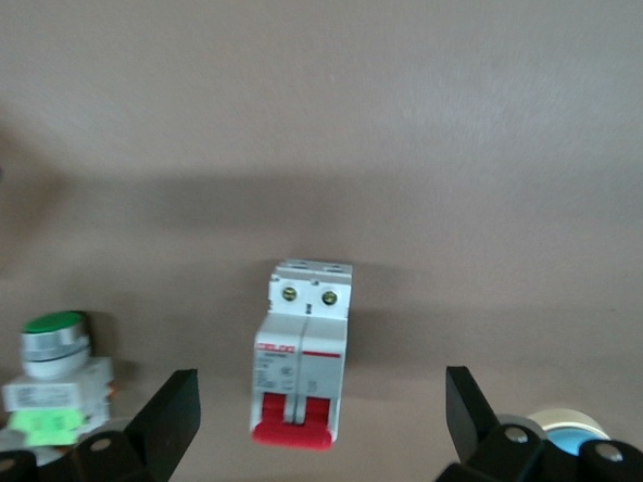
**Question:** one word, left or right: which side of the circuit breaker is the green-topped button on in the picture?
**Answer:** left

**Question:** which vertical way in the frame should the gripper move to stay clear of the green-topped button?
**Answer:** up

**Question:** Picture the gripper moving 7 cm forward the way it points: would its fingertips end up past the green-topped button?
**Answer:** yes

